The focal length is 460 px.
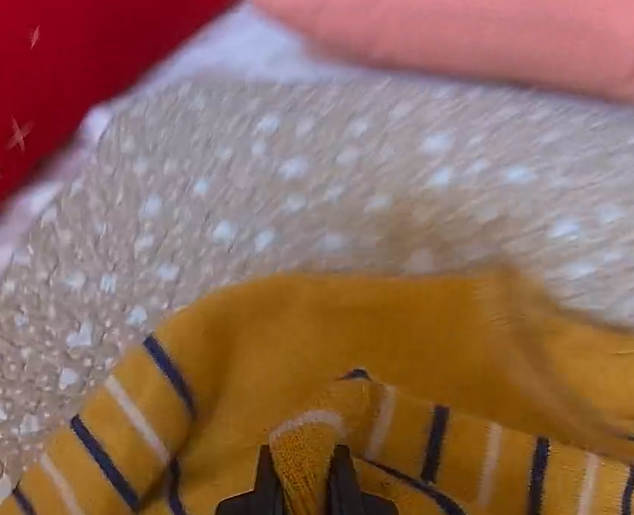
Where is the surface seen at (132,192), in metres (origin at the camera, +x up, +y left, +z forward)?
(0.050, 0.130, 0.309)

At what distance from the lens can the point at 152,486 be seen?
0.460 feet

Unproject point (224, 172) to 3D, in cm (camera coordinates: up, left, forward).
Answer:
(5.9, 6.2, 30.8)

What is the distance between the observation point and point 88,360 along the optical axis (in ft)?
0.73

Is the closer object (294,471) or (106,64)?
(294,471)

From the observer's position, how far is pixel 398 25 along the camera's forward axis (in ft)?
1.15

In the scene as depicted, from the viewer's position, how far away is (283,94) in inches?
14.23

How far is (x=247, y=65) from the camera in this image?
0.42 meters

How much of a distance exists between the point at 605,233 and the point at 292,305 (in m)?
0.20

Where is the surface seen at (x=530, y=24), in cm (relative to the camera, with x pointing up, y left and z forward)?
(19.9, -17.5, 31.6)

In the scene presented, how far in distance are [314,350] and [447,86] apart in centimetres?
28.1

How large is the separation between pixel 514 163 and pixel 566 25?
151 millimetres

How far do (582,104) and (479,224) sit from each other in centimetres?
19.7

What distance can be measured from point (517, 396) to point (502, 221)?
0.429 feet

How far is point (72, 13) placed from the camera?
30.9cm

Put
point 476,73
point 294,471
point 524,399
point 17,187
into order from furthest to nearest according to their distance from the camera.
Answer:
point 476,73, point 17,187, point 524,399, point 294,471

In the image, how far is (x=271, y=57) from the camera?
1.422ft

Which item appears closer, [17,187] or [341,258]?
[341,258]

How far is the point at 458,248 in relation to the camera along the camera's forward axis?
0.25 m

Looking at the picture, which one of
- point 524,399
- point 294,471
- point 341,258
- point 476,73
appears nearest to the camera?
point 294,471

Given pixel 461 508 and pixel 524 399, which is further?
pixel 524 399

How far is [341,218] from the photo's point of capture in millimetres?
270

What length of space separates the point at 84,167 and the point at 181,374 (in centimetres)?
27.5
